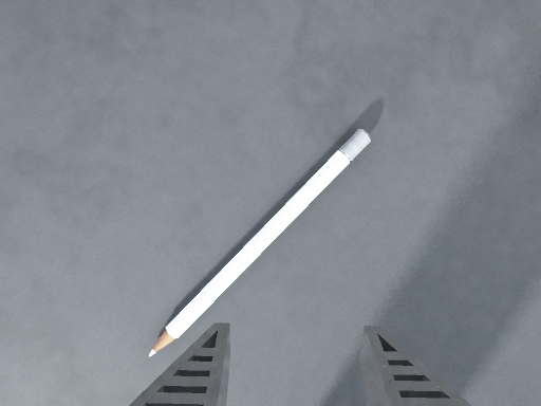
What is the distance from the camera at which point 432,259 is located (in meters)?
0.23

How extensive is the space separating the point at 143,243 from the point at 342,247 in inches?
3.57

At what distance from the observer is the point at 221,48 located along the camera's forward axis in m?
0.20

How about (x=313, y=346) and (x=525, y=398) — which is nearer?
(x=313, y=346)

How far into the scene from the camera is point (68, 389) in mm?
215

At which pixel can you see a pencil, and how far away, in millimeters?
(263, 238), 207 millimeters

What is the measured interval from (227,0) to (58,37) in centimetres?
6.9

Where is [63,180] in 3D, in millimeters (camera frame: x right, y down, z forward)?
(-86, -9, 198)

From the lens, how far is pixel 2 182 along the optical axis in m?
0.20

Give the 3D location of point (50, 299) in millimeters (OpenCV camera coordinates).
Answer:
(-96, 42, 206)

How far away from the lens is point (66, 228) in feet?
0.66

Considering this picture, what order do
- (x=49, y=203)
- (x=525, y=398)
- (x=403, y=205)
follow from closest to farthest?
(x=49, y=203), (x=403, y=205), (x=525, y=398)

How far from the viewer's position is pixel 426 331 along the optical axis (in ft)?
0.77

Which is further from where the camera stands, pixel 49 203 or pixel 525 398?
pixel 525 398

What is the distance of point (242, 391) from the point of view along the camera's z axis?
22.7 centimetres

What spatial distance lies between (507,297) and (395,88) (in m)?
0.12

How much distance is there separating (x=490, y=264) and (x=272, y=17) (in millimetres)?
157

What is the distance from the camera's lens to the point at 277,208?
21.3 cm
